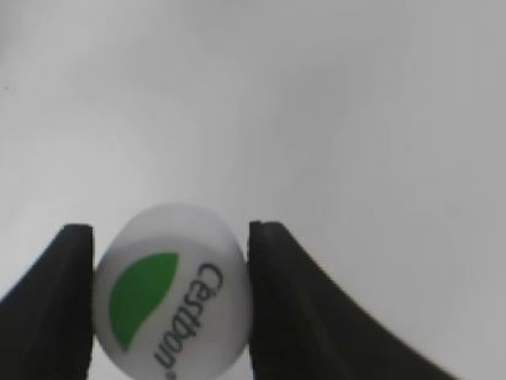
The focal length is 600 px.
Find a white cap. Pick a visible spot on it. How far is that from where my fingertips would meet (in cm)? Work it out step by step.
Where the fingertips would meet: pixel (173, 269), depth ≈ 12.1 cm
White cap: pixel (170, 312), depth ≈ 10.6 cm
Forward = object depth - fingertip depth = 10.6 - 12.1 = -1.5 cm
Right of the fingertips ≈ 0.0 cm
Down from the fingertips ≈ 0.4 cm
Total distance = √(forward² + right² + down²) = √((-1.5)² + 0.0² + 0.4²) = 1.6 cm
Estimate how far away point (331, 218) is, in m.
0.333
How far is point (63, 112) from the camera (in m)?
0.317
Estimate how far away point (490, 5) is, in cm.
32.8
